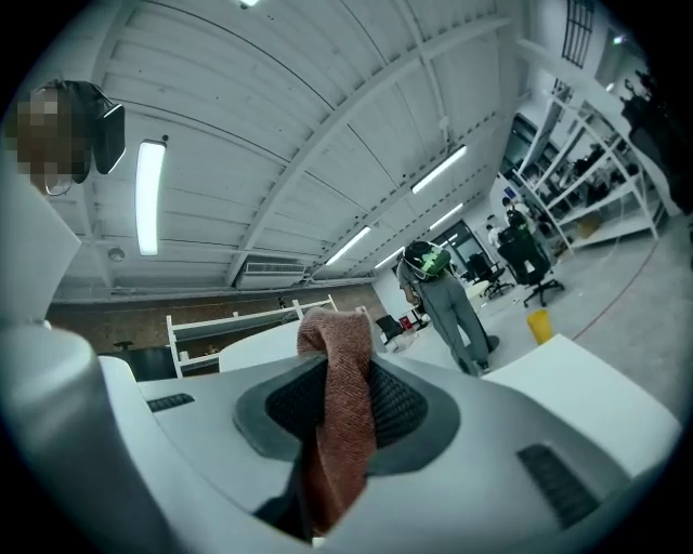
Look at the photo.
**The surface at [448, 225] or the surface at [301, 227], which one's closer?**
surface at [301, 227]

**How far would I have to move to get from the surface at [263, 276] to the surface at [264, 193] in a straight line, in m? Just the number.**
1.63

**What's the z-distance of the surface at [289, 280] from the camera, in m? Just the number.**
3.61

